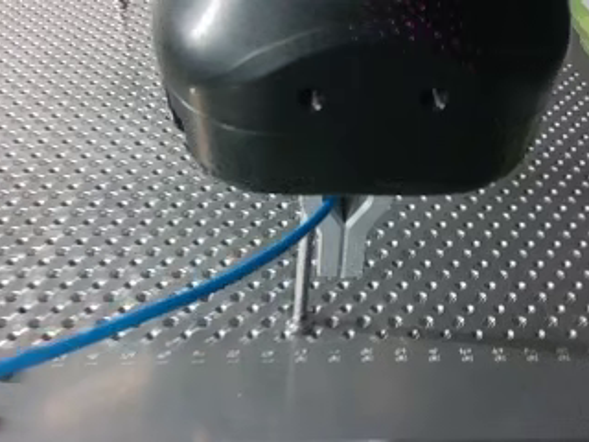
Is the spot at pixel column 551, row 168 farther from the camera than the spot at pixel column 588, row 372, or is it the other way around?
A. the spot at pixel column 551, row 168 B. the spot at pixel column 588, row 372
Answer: A
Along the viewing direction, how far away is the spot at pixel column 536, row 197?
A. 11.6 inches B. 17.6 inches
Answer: B
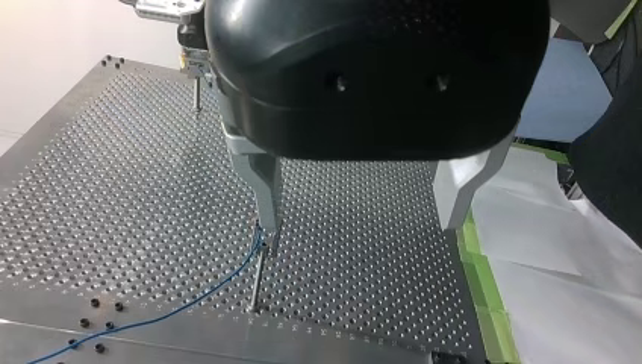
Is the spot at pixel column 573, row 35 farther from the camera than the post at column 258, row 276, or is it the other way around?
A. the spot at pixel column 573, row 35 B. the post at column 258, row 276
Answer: A
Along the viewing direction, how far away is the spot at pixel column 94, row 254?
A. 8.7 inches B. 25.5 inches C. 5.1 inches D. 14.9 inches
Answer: B
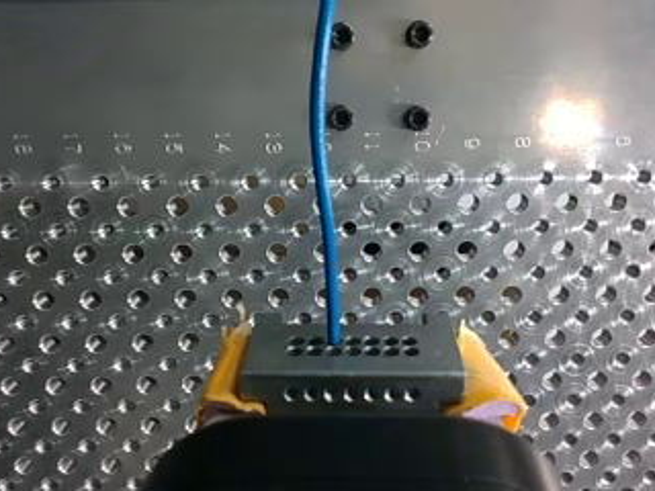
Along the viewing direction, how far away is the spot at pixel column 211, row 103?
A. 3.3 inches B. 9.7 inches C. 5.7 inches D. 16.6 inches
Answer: B
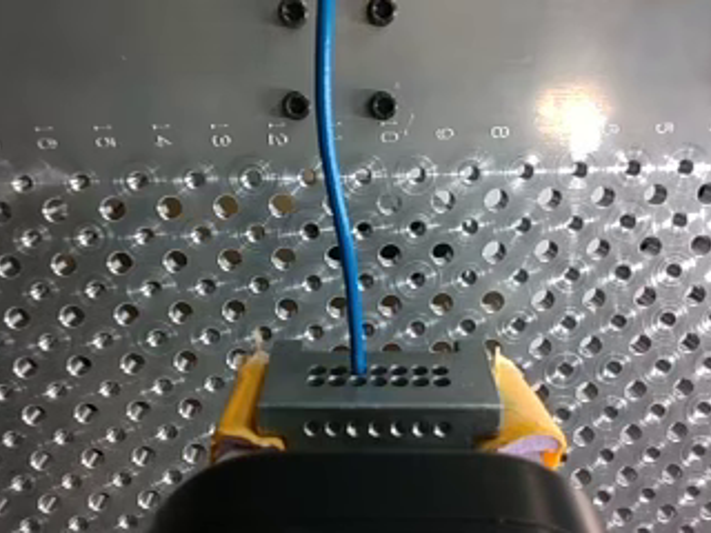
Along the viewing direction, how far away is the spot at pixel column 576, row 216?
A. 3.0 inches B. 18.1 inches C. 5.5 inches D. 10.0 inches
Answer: D
